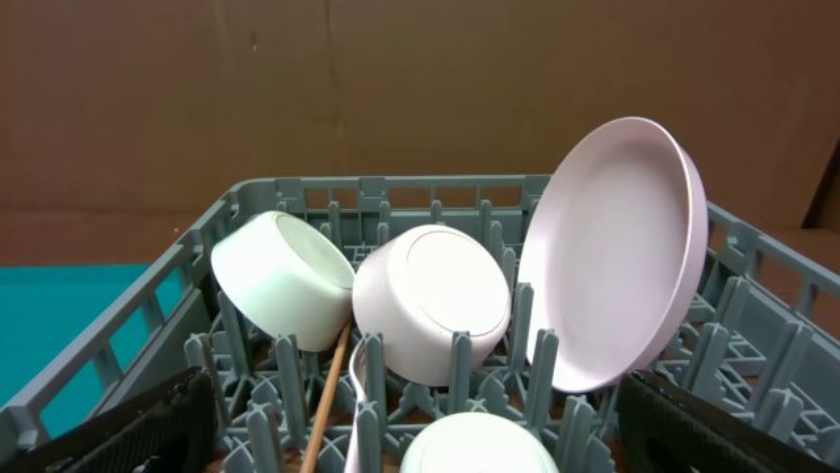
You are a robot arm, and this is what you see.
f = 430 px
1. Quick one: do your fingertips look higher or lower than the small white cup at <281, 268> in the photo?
In the photo, the fingertips appear lower than the small white cup at <281, 268>.
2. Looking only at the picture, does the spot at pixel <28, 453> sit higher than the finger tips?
No.
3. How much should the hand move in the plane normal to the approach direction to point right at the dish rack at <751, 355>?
Move 0.269 m right and 0.159 m down.
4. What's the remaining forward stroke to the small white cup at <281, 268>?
Around 0.178 m to go.
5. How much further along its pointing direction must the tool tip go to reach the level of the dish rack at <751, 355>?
0.199 m.
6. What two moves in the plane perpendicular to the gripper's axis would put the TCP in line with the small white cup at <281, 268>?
Shift 0.091 m left and 0.068 m down.
